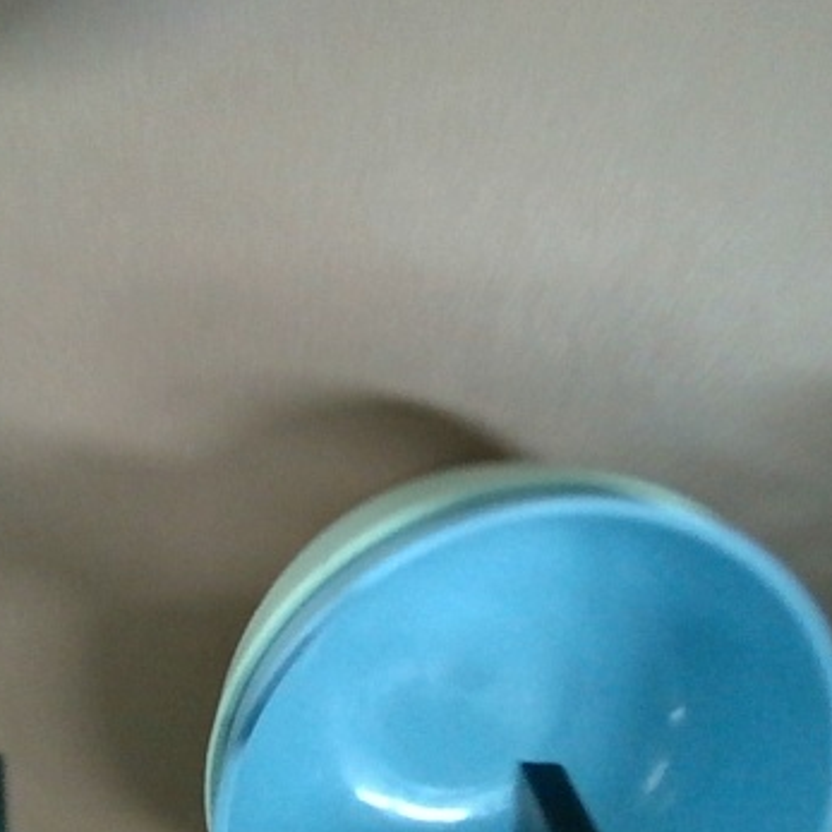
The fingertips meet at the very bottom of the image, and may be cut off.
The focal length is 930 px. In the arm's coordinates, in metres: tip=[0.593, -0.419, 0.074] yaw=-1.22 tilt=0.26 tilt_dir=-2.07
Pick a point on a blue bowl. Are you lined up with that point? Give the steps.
Blue bowl: pixel (581, 636)
Going straight down, the gripper lands at: (227, 635)
Gap right in the image ≈ 0.085 m
Gap up in the image ≈ 0.001 m
Image right, in the arm's axes = (cos(yaw), sin(yaw)) = (cos(-1.22), sin(-1.22)) = (0.344, -0.939)
Image up, in the arm's axes = (-sin(yaw), cos(yaw)) = (0.939, 0.344)
Move = gap right · image right + gap up · image up = 0.085 · (0.344, -0.939) + 0.001 · (0.939, 0.344) = (0.030, -0.079) m
Target = tip + move = (0.593, -0.419) + (0.030, -0.079) = (0.623, -0.498) m
Length of the move = √(0.030² + (-0.079)²) = 0.085 m
Lined up (within 0.02 m)? 0.085 ≥ 0.02, so no
